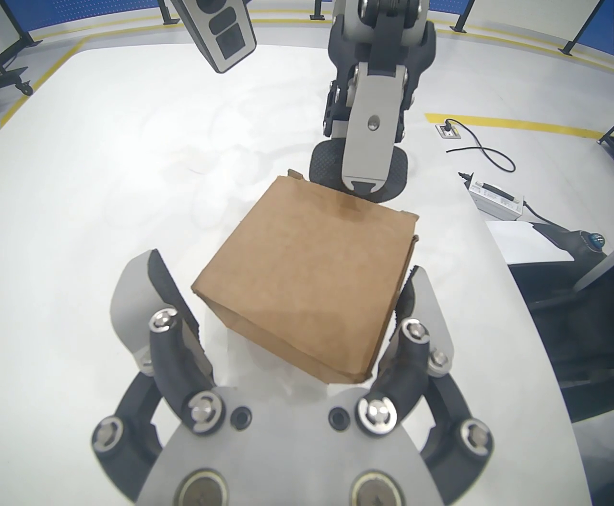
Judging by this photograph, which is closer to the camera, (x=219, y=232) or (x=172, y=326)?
(x=172, y=326)

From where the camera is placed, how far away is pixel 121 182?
22.6 centimetres

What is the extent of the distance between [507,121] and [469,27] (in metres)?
1.947

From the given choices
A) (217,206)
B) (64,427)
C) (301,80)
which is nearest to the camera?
(64,427)

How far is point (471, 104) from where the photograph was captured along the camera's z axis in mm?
1470

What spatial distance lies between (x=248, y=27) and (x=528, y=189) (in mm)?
1594

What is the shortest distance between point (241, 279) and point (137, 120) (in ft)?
1.001

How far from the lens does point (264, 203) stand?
0.122 m

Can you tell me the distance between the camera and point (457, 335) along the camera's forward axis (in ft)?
0.560

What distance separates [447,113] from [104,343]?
192.5cm

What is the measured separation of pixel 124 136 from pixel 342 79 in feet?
0.909

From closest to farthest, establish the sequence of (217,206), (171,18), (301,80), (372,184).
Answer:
(372,184), (217,206), (301,80), (171,18)

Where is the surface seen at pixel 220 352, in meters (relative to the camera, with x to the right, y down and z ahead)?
(-0.050, 0.066, 0.156)

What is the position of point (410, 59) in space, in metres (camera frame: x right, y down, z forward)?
(0.051, -0.087, 0.095)

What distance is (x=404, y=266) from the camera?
0.349 ft

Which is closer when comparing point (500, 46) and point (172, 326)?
point (172, 326)

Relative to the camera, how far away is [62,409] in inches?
5.18

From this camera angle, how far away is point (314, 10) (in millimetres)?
2026

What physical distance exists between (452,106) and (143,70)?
1828mm

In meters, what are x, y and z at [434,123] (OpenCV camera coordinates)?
(0.847, -0.802, 1.330)

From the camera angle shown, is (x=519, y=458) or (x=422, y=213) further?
(x=422, y=213)

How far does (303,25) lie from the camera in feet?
6.575

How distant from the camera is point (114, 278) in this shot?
17.8 cm
